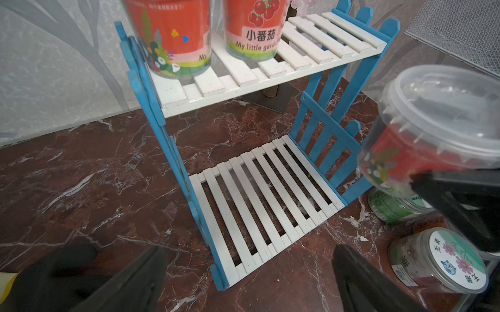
What depth would a depth sensor at the camera report for the black glove at <49, 287>? 25 cm
Would lining up on the green can at <393, 209> mean heading right? Yes or no? yes
distance camera the green can at <393, 209> 35 cm
Relative to my fingertips, how far to the side is the black glove at <49, 287>? left: 29 cm
Homework: in the wrist camera image, how far above or below the gripper axis is the black glove at <49, 287>? down: 19 cm
